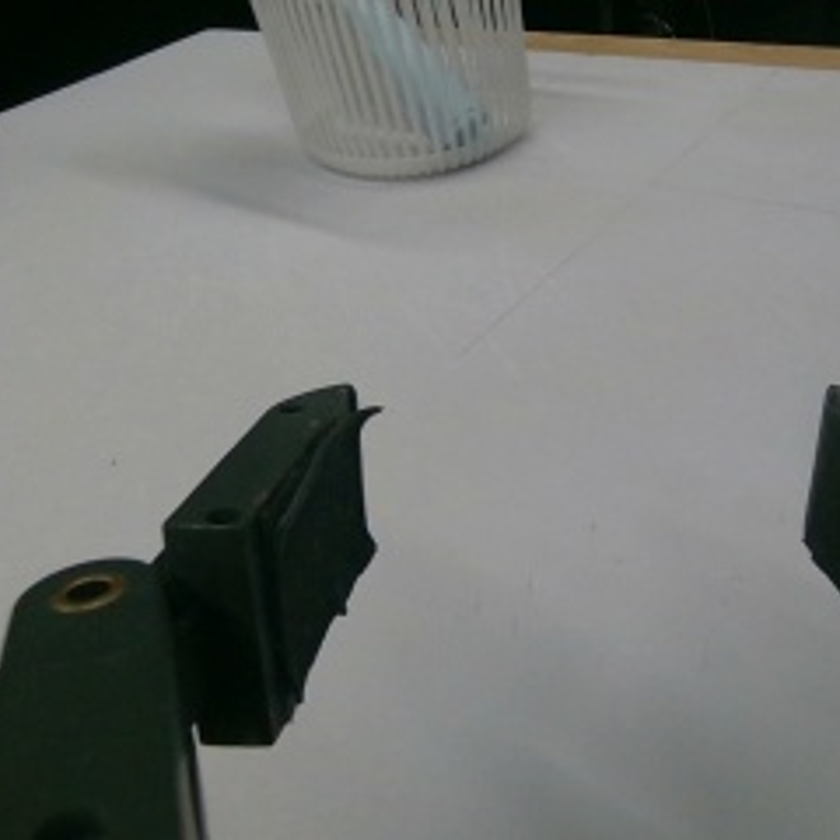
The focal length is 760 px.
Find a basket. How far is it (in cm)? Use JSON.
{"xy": [400, 82], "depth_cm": 32.2}
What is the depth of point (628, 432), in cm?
21.2
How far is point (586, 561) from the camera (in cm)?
18.1
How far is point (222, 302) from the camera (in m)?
0.296
